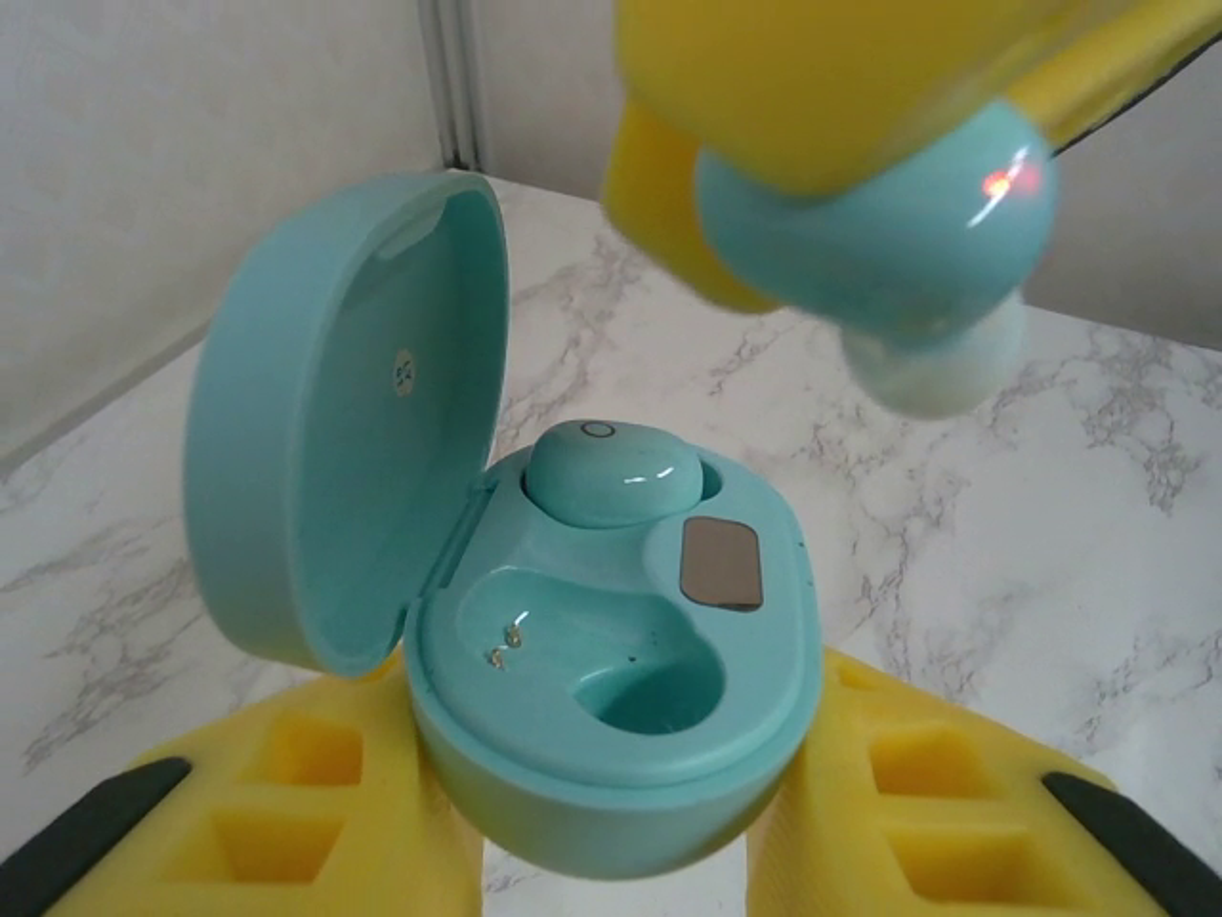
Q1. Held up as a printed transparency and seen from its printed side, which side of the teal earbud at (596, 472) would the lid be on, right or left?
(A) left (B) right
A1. (A) left

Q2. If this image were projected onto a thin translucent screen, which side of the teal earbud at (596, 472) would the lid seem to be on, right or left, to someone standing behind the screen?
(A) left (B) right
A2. (B) right

